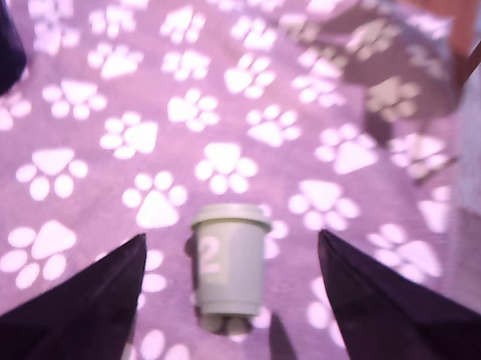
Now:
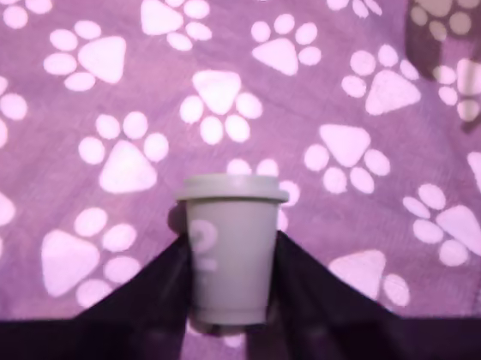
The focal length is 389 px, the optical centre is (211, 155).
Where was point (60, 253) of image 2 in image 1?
hidden
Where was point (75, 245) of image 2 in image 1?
hidden
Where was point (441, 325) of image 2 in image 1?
on the gripper
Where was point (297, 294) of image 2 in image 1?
on the gripper
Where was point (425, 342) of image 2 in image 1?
on the gripper
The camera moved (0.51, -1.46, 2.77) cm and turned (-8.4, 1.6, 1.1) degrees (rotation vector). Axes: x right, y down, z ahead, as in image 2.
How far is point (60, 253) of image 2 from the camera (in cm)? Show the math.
In image 1: hidden, so can't triangulate
Depth by eye ≈ 12.8 cm
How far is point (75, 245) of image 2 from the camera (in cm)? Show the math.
In image 1: hidden, so can't triangulate
Depth by eye ≈ 13.0 cm
